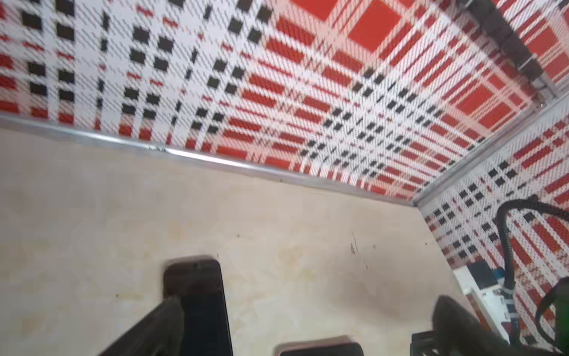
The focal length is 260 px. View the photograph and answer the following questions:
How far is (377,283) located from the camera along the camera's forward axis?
0.55 metres

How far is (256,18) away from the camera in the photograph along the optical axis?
1.241ft

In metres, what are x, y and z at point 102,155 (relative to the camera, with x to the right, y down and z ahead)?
(-0.279, -0.034, 0.427)

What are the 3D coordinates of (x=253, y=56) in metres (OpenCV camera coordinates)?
(-0.049, -0.188, 0.424)

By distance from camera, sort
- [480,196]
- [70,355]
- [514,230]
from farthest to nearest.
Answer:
[480,196] > [514,230] > [70,355]

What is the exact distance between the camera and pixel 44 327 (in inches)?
11.46

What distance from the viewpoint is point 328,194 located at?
644 mm

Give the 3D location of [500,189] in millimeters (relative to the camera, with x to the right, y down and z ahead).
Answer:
(621, 32, 684)

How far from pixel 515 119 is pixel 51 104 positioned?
1025mm

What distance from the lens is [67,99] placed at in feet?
1.41

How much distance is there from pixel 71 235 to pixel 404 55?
575 mm

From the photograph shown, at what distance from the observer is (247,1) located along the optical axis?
0.36 meters

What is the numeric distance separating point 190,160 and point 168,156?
0.04 metres

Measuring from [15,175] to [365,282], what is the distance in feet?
1.88

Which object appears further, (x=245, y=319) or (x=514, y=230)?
(x=514, y=230)

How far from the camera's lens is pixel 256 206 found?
512 millimetres

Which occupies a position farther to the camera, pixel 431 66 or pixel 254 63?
pixel 431 66

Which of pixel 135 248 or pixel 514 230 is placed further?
pixel 514 230

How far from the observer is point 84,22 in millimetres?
351

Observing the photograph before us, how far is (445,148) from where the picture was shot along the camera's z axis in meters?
0.71

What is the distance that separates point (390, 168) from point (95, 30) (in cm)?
70.6

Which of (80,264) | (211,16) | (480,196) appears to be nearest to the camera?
(80,264)

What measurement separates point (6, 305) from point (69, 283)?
4.6cm
